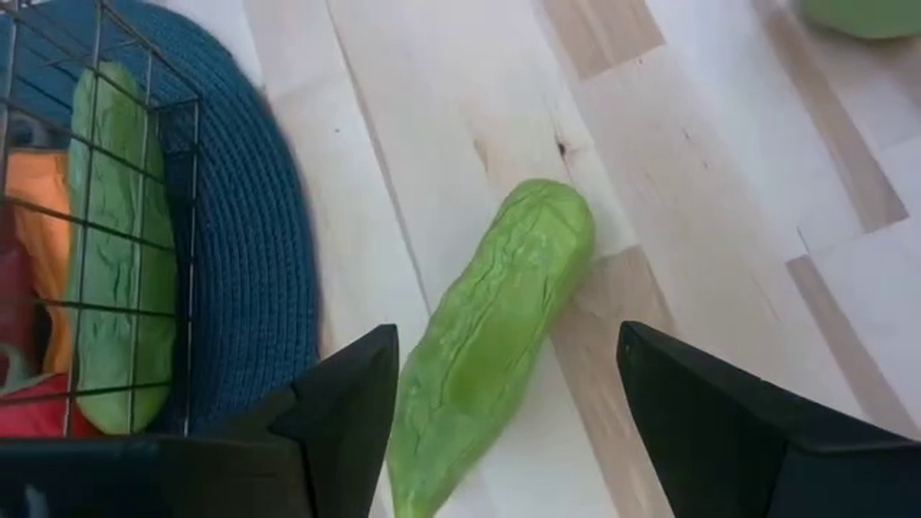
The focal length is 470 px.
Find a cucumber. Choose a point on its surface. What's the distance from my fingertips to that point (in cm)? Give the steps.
Where the fingertips would meet: pixel (508, 345), depth ~ 11.0 cm
Cucumber: pixel (468, 369), depth ~ 15.2 cm
Forward = object depth - fingertip depth = 15.2 - 11.0 = 4.2 cm
Right of the fingertips ~ -0.9 cm
Down from the fingertips ~ 1.5 cm
Distance = sqrt(forward**2 + right**2 + down**2) = sqrt(4.2**2 + (-0.9)**2 + 1.5**2) = 4.5 cm
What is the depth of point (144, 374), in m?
0.190
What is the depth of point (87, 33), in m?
0.273
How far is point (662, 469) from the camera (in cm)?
8.6
